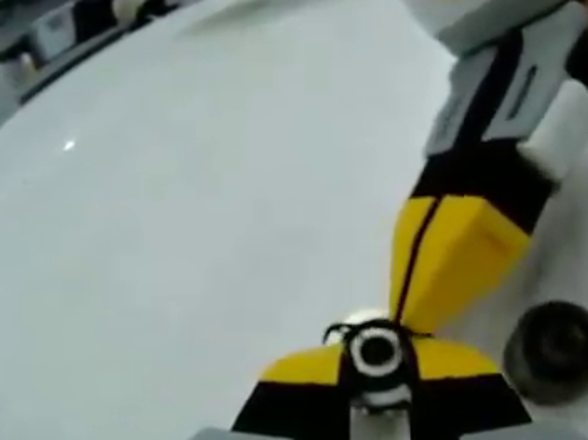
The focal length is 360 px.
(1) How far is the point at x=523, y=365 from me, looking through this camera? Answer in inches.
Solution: 4 inches.
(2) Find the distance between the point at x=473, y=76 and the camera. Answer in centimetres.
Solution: 14 centimetres.
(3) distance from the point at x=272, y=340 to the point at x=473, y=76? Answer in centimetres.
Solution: 15 centimetres.
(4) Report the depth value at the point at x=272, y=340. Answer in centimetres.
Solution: 16 centimetres.
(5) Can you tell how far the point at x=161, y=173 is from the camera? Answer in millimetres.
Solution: 285 millimetres.
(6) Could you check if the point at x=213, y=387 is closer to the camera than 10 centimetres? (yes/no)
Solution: No.
